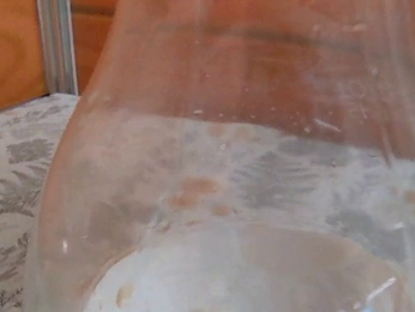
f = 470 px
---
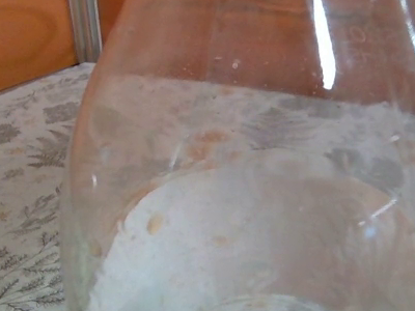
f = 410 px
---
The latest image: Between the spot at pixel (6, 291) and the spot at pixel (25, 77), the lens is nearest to the spot at pixel (6, 291).
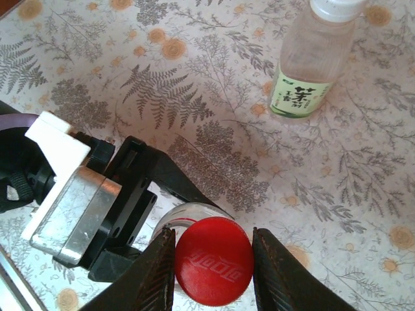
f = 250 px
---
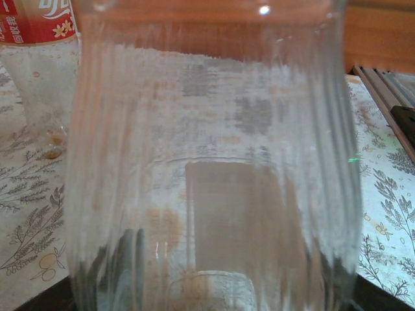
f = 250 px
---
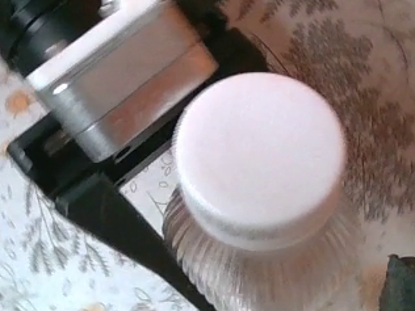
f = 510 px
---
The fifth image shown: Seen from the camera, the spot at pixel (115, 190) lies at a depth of 18.2 centimetres.
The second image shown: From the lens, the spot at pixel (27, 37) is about 70.5 centimetres away.
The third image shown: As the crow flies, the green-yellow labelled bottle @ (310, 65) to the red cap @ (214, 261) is 20.8 centimetres.
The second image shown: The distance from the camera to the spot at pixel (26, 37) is 70.3 centimetres.
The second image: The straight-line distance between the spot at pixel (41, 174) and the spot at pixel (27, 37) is 38.5 centimetres.
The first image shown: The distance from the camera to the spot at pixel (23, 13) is 75.0 centimetres.
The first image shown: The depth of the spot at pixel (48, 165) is 51.7 centimetres.
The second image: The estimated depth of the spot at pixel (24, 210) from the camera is 35.9 centimetres.
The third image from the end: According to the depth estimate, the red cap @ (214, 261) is 8.9 centimetres from the camera.
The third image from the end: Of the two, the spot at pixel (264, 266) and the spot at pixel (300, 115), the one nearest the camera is the spot at pixel (264, 266).
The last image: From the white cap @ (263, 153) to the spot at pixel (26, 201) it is 27.9 centimetres.
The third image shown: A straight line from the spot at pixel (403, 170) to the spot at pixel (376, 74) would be 14.6 centimetres long.
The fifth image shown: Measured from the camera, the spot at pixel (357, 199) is 31.1 centimetres away.
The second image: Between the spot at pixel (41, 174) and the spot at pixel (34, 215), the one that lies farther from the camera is the spot at pixel (41, 174).
